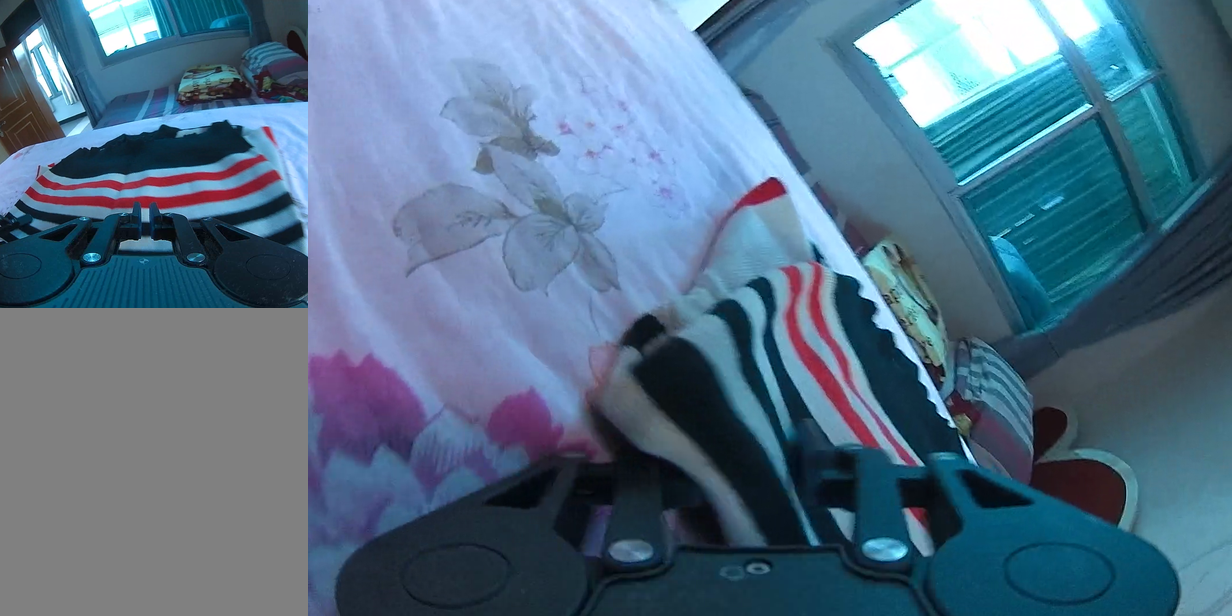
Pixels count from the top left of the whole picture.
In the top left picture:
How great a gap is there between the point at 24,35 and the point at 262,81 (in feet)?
8.785

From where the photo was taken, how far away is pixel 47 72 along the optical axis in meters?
3.073

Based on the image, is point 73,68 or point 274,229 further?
point 73,68

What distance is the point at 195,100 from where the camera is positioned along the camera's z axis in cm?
112.4

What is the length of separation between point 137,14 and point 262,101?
1485mm

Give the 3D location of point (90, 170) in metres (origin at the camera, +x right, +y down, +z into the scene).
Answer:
(-0.114, 0.029, 0.301)

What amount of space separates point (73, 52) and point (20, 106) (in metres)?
1.007

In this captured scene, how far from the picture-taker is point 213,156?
0.781 ft

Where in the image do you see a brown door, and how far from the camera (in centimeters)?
(9, 99), 154.1 centimeters

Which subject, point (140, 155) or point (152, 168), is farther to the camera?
point (140, 155)

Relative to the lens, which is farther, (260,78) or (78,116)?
(78,116)

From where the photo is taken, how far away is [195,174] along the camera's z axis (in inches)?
8.47

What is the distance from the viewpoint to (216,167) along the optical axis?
0.221 metres

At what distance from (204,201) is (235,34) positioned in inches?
70.38

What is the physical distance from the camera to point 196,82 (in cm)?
109.0

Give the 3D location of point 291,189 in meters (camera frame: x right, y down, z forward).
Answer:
(0.174, 0.041, 0.166)

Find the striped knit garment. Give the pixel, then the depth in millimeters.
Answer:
(163,180), 223 millimeters

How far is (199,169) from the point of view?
0.223m

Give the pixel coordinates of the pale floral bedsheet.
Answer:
(298, 123)

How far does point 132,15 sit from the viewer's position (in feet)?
4.619
